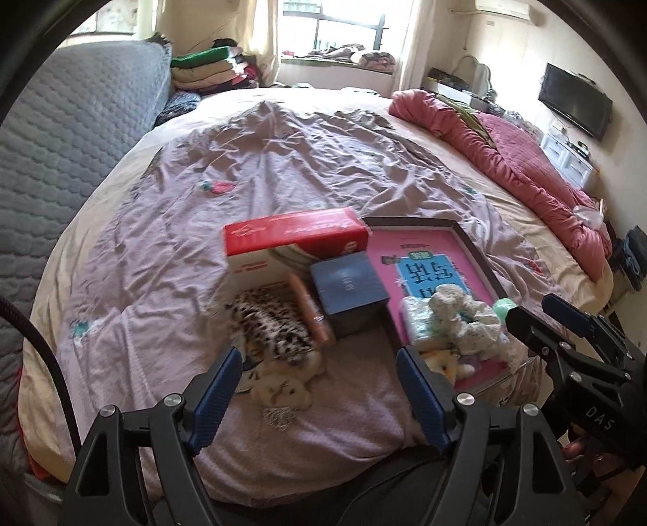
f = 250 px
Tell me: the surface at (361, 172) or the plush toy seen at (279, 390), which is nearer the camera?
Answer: the plush toy seen at (279, 390)
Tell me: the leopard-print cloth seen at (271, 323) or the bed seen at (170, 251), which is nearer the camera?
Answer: the leopard-print cloth
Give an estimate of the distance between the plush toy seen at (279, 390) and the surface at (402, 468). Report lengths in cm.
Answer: 16.5 cm
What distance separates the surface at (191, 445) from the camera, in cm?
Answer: 5.7 cm
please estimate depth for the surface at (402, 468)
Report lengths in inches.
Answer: 8.1 in
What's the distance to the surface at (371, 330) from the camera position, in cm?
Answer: 31.0 cm
